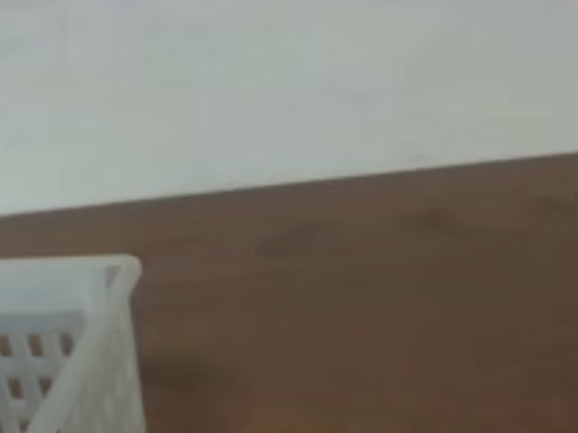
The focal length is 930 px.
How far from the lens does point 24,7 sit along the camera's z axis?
1.840ft

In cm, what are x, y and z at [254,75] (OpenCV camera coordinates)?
(-2.1, -8.7, 58.7)

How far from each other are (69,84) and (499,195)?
0.276m

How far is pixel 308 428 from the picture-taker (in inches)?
15.44

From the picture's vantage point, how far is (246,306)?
491mm

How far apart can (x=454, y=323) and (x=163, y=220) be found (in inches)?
8.75

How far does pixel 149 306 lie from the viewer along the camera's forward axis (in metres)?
0.502

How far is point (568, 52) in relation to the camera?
0.594 metres

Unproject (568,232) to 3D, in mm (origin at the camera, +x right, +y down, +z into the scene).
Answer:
(160, 9, 527)

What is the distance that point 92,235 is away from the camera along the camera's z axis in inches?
23.12

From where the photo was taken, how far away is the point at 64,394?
0.279m

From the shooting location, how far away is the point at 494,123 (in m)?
0.613

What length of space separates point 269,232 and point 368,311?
115mm

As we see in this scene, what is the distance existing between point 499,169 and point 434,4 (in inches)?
4.64

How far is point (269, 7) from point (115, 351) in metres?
0.304

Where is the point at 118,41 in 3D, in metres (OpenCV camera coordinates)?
(-0.103, -0.105, 0.573)

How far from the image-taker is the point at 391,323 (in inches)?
18.17
